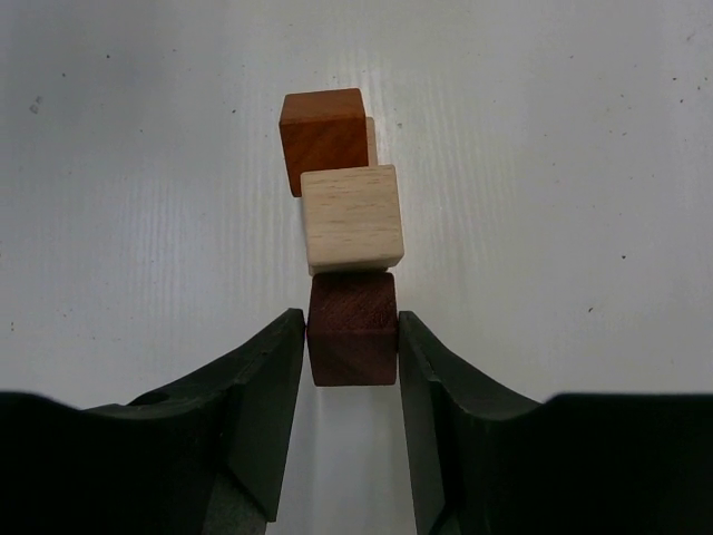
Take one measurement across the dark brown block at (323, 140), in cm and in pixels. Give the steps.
Actual size ≈ 3.0 cm
Opposite edges: (282, 147), (366, 133)
Size in the image = √((366 − 282)² + (147 − 133)²) = 85 px
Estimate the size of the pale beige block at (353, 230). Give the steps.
Actual size ≈ 3.2 cm
Opposite edges: (348, 168), (357, 270)
Size in the image = √((357 − 348)² + (270 − 168)²) = 102 px
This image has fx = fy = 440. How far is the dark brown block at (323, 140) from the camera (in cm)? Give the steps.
Distance from the camera = focal length × actual size ÷ size in the image = 440 × 3.0 ÷ 85 = 15.5 cm
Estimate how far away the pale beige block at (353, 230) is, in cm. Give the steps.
Distance from the camera = focal length × actual size ÷ size in the image = 440 × 3.2 ÷ 102 = 13.8 cm
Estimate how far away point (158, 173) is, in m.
0.209
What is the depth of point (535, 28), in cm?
22.0
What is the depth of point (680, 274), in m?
0.207
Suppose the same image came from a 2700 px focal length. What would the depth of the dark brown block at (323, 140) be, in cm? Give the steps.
Distance from the camera = focal length × actual size ÷ size in the image = 2700 × 3.0 ÷ 85 = 95.3 cm
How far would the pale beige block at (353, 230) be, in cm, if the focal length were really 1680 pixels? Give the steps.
Distance from the camera = focal length × actual size ÷ size in the image = 1680 × 3.2 ÷ 102 = 52.7 cm
